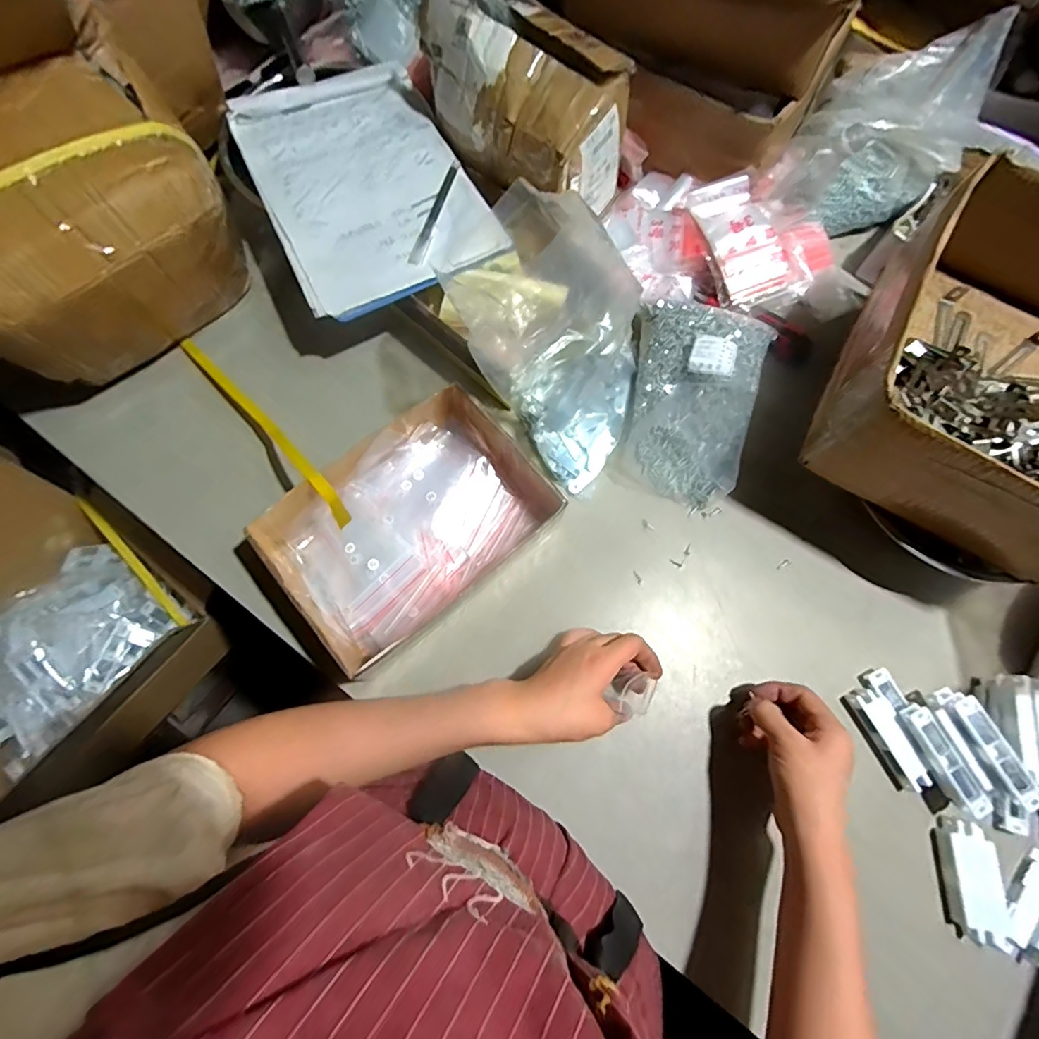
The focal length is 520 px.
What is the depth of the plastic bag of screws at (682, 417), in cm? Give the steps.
Opposite edges: (712, 306), (662, 496)
Actual size ≈ 21.6 cm
Size in the image = √((712 − 662)² + (496 − 306)²) = 196 px
Distance from the camera = focal length × actual size / size in the image = 520 × 21.6 / 196 = 57.3 cm
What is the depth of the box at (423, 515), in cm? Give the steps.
Opposite edges: (294, 608), (515, 443)
Actual size ≈ 27.3 cm
Size in the image = √((515 − 294)² + (608 − 443)²) = 276 px
Distance from the camera = focal length × actual size / size in the image = 520 × 27.3 / 276 = 51.4 cm
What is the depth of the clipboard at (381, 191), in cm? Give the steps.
Opposite edges: (314, 83), (412, 294)
Actual size ≈ 25.8 cm
Size in the image = √((412 − 314)² + (294 − 83)²) = 233 px
Distance from the camera = focal length × actual size / size in the image = 520 × 25.8 / 233 = 57.6 cm
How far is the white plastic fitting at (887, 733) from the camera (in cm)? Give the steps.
Opposite edges: (855, 688), (922, 791)
Actual size ≈ 11.8 cm
Size in the image = √((922 − 855)² + (791 − 688)²) = 123 px
Distance from the camera = focal length × actual size / size in the image = 520 × 11.8 / 123 = 49.9 cm
